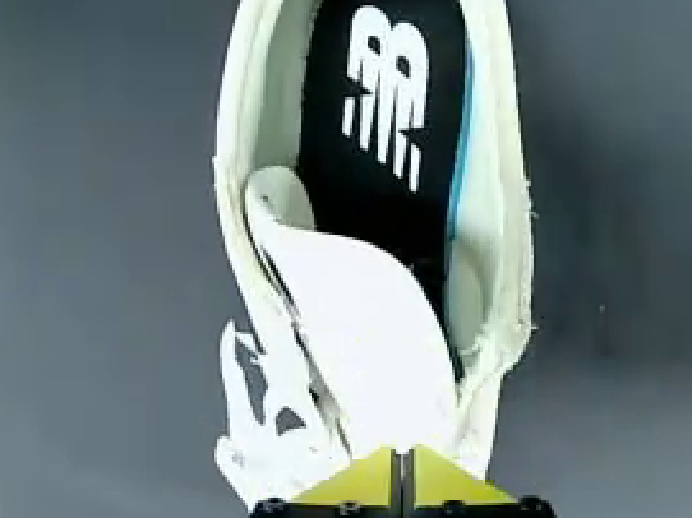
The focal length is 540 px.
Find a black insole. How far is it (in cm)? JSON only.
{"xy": [384, 82], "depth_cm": 16.5}
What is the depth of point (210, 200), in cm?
21.1
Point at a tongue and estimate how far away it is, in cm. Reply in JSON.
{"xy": [366, 322], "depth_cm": 12.3}
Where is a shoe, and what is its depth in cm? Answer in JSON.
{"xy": [366, 169], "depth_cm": 17.3}
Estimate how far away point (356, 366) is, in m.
0.124
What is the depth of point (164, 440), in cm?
22.9
